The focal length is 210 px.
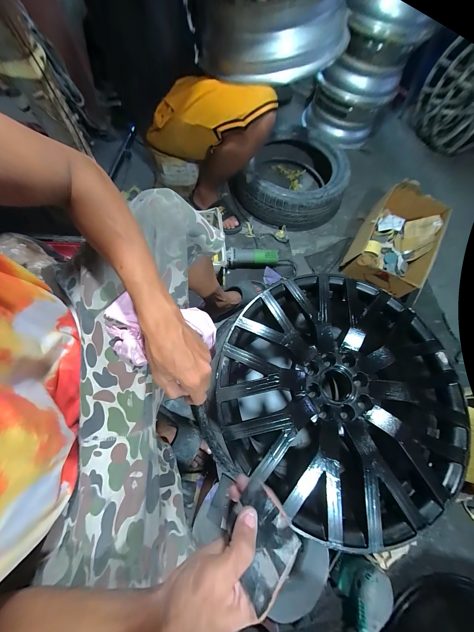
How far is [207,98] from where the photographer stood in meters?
0.583

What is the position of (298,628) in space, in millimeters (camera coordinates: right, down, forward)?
(151, 769, 508)

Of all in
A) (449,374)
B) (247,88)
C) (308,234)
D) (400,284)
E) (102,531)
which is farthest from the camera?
(308,234)

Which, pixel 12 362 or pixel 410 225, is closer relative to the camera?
pixel 12 362

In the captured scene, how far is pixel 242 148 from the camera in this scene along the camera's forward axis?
639 mm

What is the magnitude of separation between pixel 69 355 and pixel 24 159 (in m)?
0.246

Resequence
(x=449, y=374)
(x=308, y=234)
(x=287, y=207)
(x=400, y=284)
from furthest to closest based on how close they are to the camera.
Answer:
(x=308, y=234), (x=287, y=207), (x=400, y=284), (x=449, y=374)

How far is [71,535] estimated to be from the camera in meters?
0.259

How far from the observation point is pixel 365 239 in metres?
0.819

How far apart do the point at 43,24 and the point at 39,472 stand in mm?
1458

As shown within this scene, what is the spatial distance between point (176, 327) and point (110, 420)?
6.45 inches

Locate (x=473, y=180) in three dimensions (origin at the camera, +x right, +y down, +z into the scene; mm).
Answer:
(1511, -865, 1320)

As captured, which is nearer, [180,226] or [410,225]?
[180,226]

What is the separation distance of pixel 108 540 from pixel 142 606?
0.084 metres

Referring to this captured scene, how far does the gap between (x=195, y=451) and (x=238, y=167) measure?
0.933 meters

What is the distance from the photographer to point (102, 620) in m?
0.190

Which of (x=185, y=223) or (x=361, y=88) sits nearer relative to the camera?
(x=185, y=223)

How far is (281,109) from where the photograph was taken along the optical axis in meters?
1.341

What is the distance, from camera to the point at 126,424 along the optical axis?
11.76 inches

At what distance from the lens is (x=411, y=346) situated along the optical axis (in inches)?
16.30

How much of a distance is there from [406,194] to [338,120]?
596 millimetres

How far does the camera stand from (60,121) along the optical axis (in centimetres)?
44.4

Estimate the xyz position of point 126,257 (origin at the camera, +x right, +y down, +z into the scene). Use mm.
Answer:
(-143, -75, 266)
